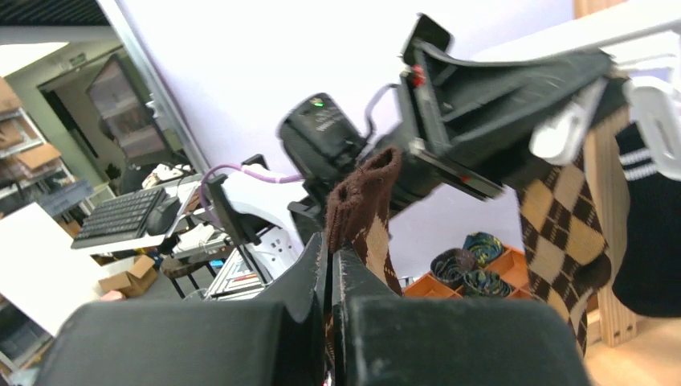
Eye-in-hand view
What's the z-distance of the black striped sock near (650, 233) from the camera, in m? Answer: 0.361 meters
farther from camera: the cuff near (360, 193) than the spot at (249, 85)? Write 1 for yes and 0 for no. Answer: 0
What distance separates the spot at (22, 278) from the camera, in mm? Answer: 2805 millimeters
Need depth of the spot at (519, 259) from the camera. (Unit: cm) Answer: 72.4 centimeters
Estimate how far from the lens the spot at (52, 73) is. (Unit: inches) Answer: 152.9 inches
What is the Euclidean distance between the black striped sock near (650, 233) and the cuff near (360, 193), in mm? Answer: 401 millimeters
